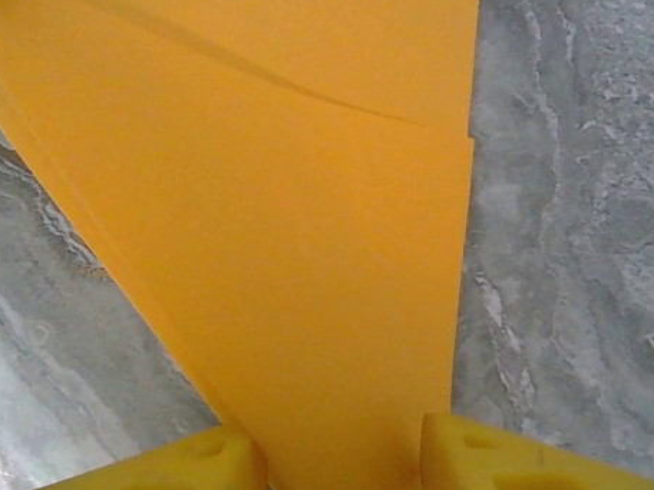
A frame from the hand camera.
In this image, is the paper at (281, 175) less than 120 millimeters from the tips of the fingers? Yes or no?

yes

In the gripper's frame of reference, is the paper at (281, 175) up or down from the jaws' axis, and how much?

up by 37 millimeters

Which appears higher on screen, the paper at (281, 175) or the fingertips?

the paper at (281, 175)

